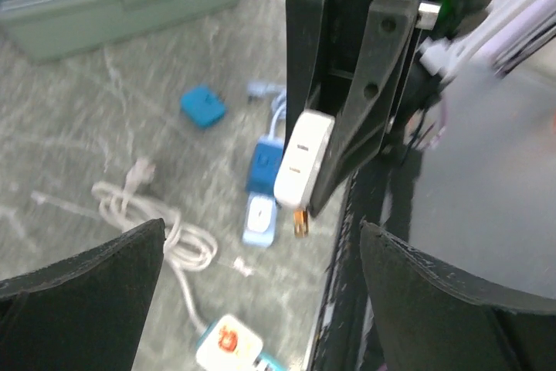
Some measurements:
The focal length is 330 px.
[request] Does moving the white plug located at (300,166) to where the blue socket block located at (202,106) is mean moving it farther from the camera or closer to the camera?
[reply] farther
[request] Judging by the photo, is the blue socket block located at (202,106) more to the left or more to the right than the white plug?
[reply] left
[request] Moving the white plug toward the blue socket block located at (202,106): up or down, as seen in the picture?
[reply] up
